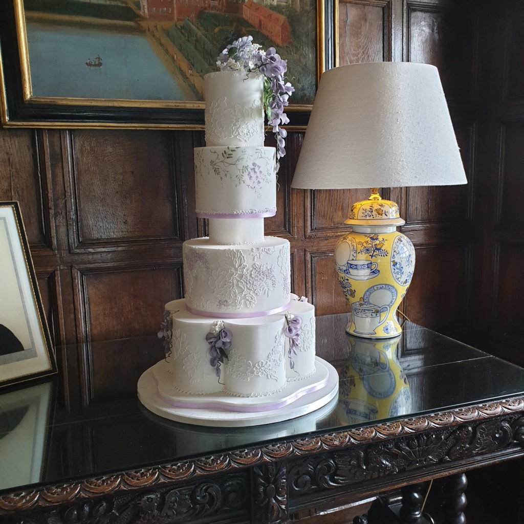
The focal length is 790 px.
If I'm looking through this camera, how far away is the table lamp at [377, 156]?
[A] 3.0 feet
[B] 5.6 feet
[B] 5.6 feet
Kindly provide the distance between the table lamp at [377, 156] and the sugar flower arrangement at [271, 80].
[A] 0.6 feet
[B] 1.5 feet
[C] 1.0 feet
[C] 1.0 feet
Is the four-tier wedding cake at [238, 279] more distant from the camera than 2 feet?
[A] Yes
[B] No
[A] Yes
Is distance camera to the sugar flower arrangement at [271, 80] smaller than 7 feet?
[A] No
[B] Yes
[B] Yes
